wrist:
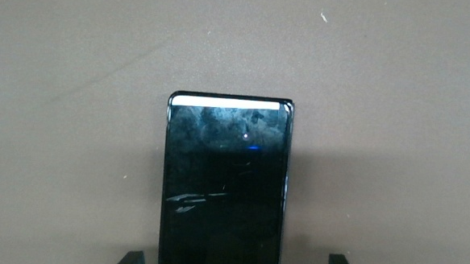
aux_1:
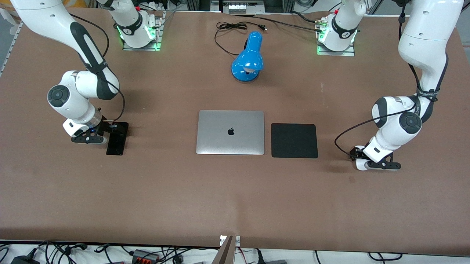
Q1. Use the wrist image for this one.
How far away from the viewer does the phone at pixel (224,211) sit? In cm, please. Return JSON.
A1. {"estimate_cm": 17.8}

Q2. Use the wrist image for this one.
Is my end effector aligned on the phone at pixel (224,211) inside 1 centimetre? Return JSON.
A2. {"estimate": false}

